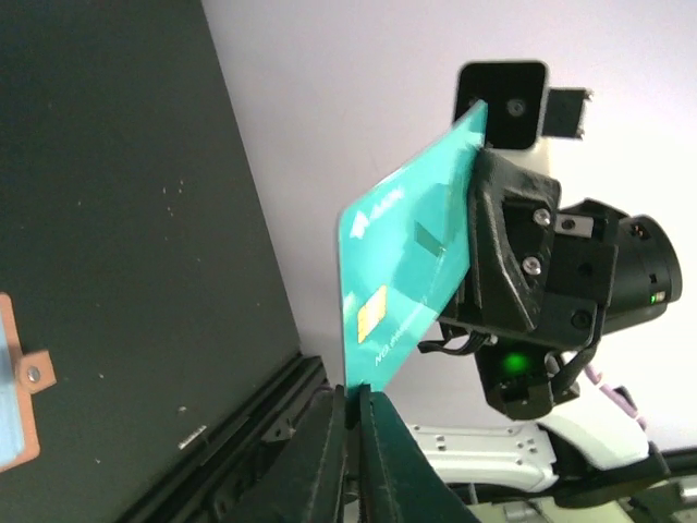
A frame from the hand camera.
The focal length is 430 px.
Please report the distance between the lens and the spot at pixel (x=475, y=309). 177 millimeters.
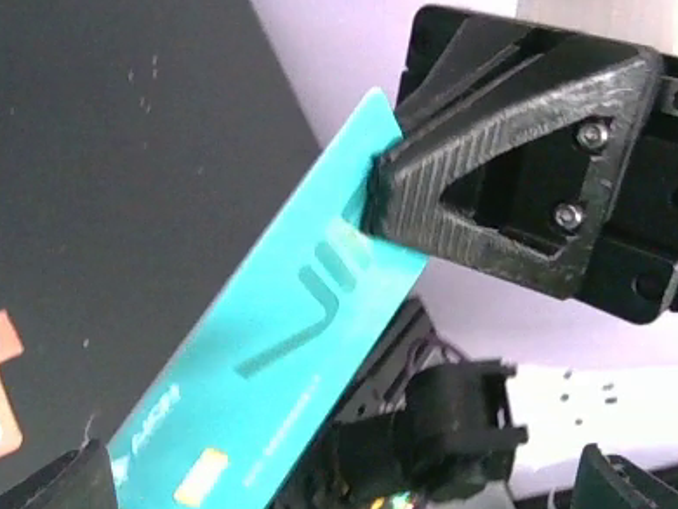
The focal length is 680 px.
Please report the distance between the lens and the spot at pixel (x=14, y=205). 367 millimeters.
